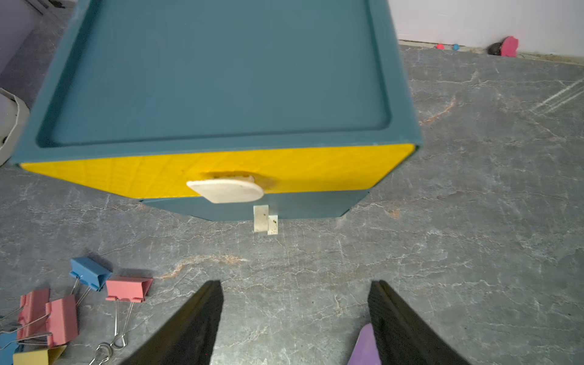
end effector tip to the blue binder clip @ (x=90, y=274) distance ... 335 millimeters
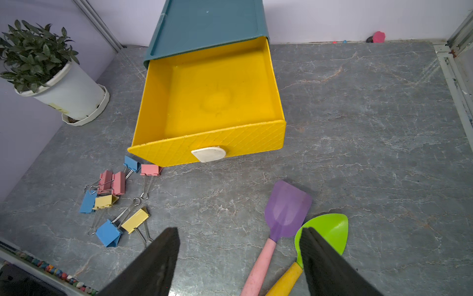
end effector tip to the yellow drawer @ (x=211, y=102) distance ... 212 millimeters
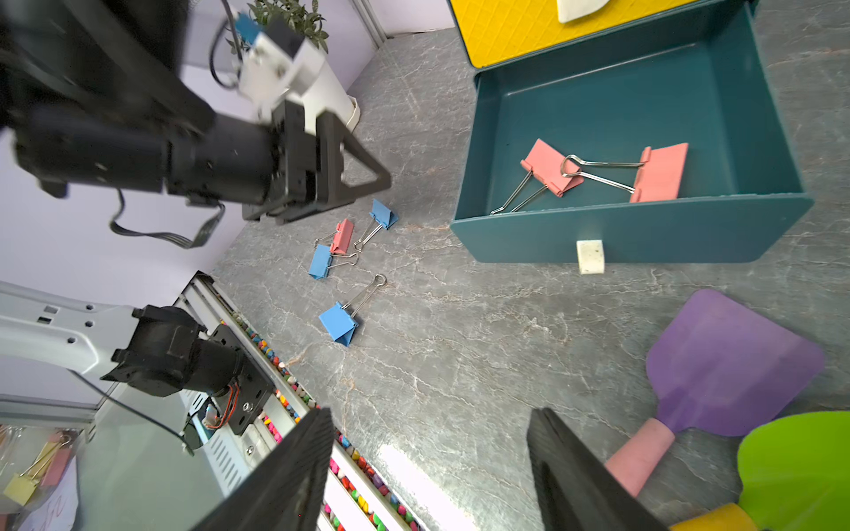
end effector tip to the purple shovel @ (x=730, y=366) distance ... 245 millimeters
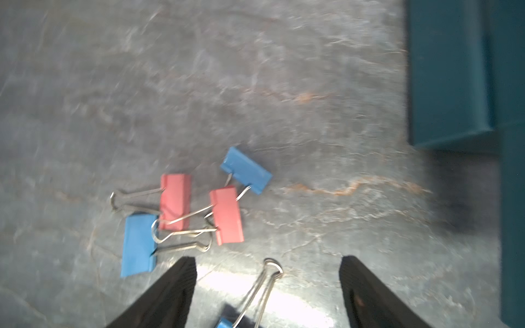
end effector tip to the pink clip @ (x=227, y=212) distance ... 91 millimeters
